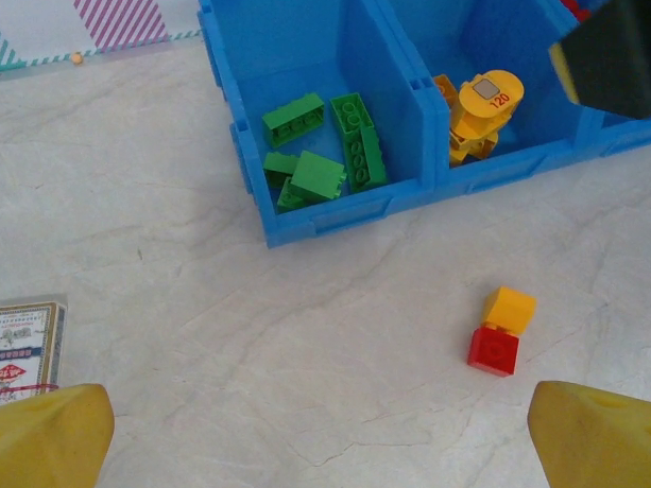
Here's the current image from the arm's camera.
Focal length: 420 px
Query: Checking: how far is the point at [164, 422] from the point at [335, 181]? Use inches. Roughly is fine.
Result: Straight line: 9 in.
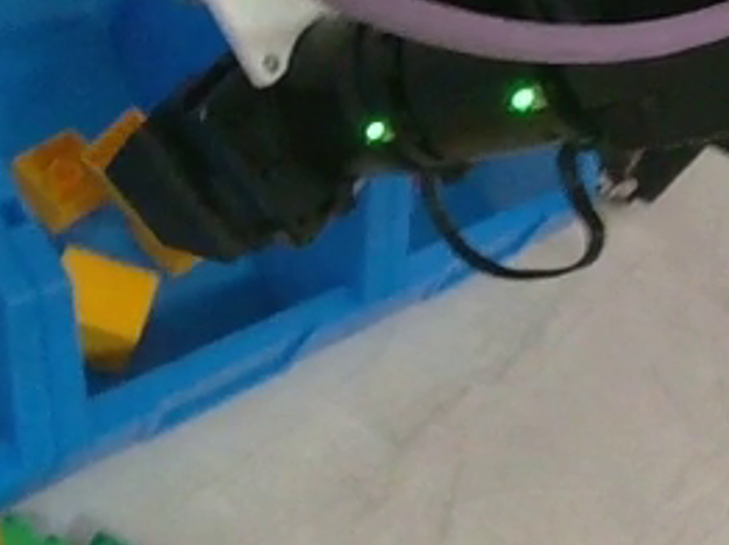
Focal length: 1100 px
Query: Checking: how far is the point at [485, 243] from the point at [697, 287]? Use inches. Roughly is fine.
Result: Straight line: 8 in.
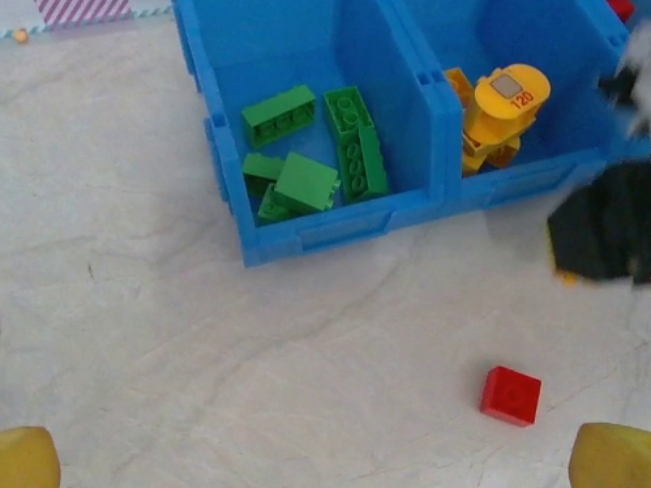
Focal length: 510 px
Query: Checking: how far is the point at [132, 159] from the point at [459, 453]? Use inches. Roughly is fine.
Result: Straight line: 14 in.
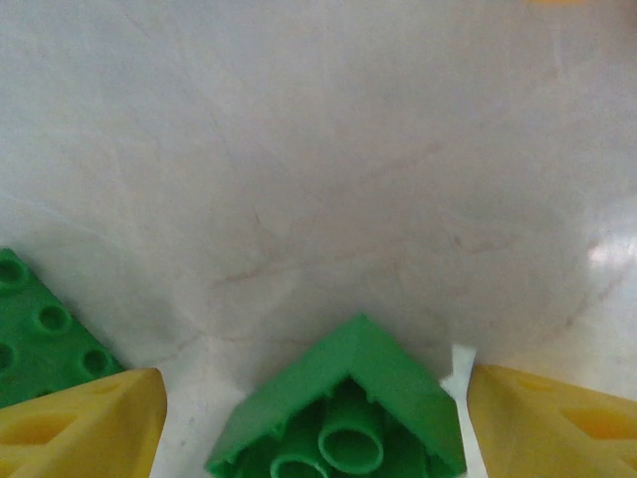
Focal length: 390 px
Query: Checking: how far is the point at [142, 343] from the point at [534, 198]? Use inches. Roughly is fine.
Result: Straight line: 4 in.
